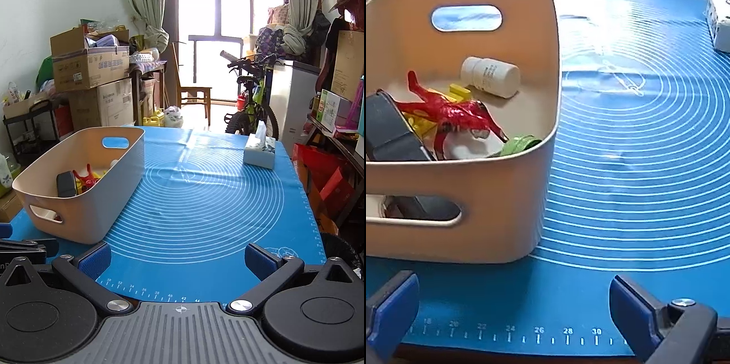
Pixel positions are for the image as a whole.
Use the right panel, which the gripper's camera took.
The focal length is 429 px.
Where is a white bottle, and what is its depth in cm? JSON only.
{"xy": [491, 77], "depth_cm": 45.3}
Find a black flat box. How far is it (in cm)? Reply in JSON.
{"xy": [385, 134], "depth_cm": 36.6}
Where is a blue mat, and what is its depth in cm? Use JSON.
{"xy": [688, 160], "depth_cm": 39.6}
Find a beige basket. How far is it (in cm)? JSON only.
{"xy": [425, 229], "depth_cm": 27.7}
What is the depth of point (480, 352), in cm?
26.8
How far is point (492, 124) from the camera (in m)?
0.380
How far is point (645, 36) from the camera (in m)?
0.593
